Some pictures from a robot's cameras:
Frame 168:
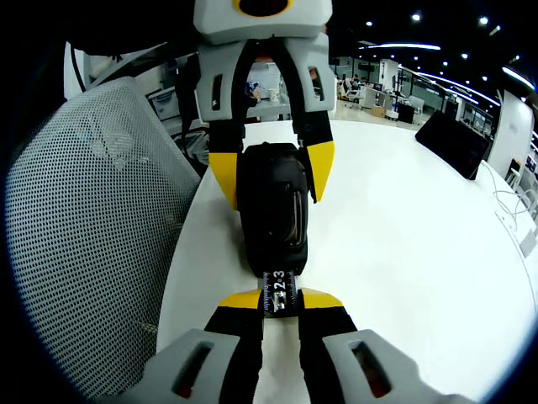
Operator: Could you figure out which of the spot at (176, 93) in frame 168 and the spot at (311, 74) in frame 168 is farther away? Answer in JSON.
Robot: {"value": "spot at (176, 93) in frame 168"}
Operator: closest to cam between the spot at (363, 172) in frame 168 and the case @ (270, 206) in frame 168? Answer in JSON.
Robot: {"value": "case @ (270, 206) in frame 168"}
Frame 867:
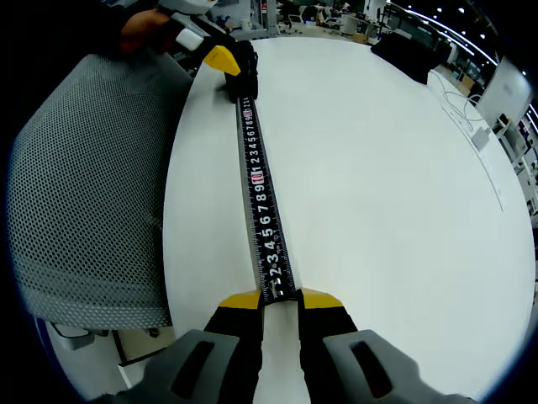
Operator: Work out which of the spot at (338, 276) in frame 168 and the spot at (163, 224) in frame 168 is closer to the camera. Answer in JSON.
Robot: {"value": "spot at (338, 276) in frame 168"}
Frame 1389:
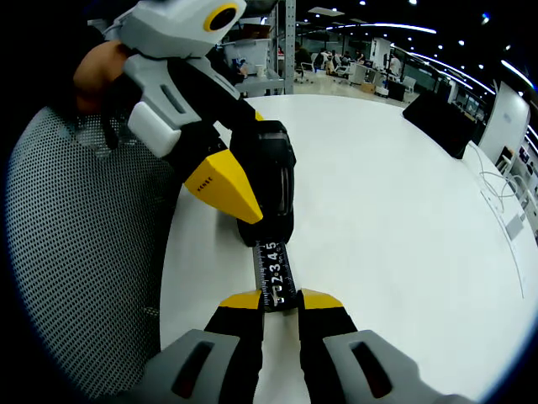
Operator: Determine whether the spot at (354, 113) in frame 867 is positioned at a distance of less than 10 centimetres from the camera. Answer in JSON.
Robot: {"value": false}
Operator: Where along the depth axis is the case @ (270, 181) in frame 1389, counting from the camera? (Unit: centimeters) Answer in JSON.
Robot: {"value_cm": 11.6}
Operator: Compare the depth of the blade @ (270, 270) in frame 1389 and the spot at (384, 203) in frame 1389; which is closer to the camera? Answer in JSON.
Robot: {"value": "blade @ (270, 270) in frame 1389"}
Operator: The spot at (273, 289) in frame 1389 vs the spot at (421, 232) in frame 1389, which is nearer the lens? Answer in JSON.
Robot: {"value": "spot at (273, 289) in frame 1389"}
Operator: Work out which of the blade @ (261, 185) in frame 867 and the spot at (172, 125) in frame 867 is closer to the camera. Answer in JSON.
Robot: {"value": "blade @ (261, 185) in frame 867"}
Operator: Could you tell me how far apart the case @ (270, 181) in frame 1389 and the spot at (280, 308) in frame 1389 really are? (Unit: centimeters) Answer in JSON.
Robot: {"value_cm": 8.7}
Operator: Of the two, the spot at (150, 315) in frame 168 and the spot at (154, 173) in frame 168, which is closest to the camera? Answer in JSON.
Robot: {"value": "spot at (150, 315) in frame 168"}
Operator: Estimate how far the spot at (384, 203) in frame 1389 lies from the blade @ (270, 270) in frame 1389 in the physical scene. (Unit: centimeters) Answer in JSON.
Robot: {"value_cm": 14.9}
